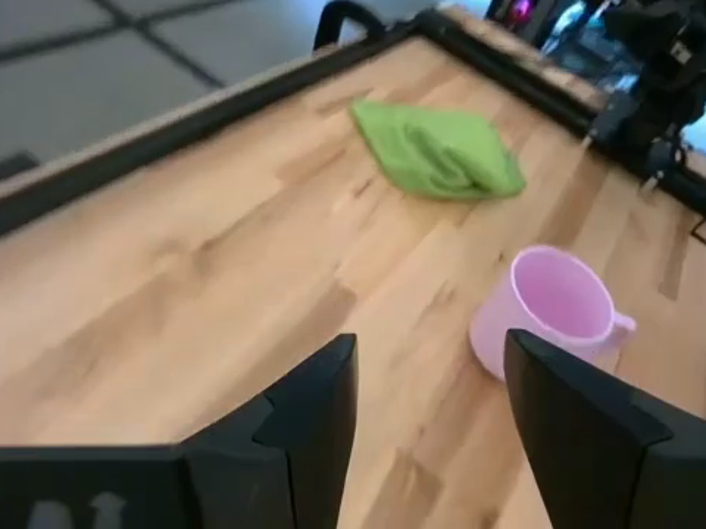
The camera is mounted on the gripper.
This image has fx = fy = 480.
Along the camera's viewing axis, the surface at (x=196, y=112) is 19 inches out.
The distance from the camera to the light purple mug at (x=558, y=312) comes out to 15 inches.
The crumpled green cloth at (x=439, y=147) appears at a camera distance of 19 inches.
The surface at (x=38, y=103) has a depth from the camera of 63 inches.
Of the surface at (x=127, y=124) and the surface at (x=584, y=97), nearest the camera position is the surface at (x=584, y=97).
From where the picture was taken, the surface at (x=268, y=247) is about 16 inches away.
